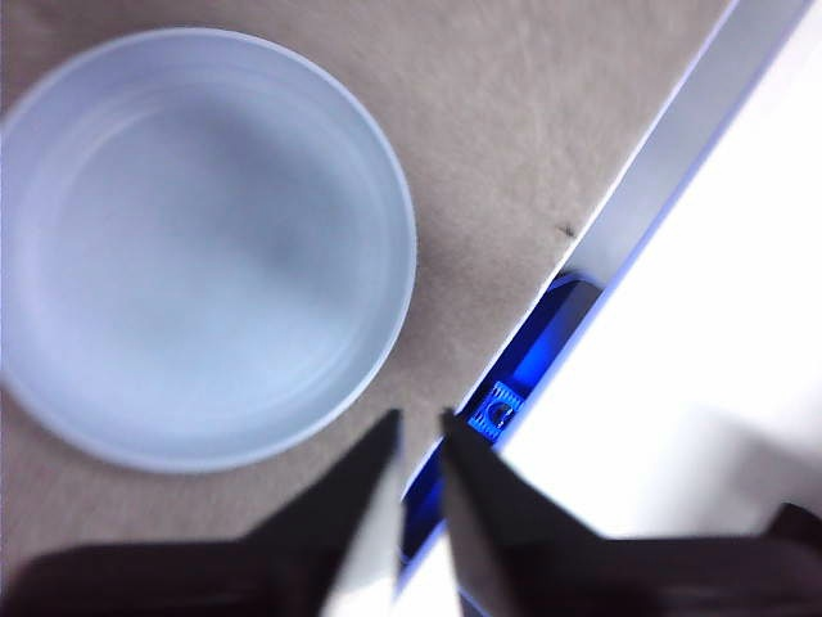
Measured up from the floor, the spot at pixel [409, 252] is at 17 mm.
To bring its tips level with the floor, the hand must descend 158 mm.
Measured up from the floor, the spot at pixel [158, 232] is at 0 mm.
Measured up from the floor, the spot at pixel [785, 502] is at 15 mm.
